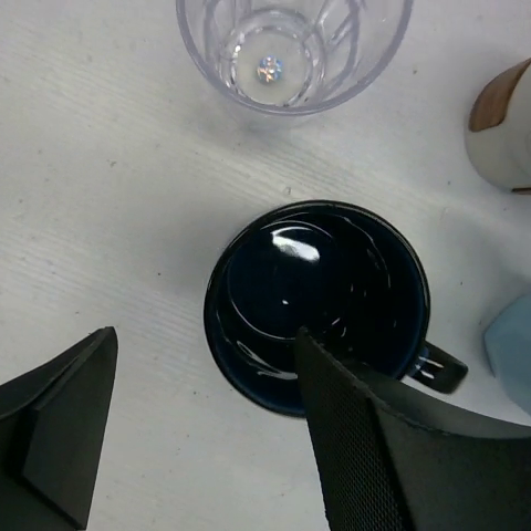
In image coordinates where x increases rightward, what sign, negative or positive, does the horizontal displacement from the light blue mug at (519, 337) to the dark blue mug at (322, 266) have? negative
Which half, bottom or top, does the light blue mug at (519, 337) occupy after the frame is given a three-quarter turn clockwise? top
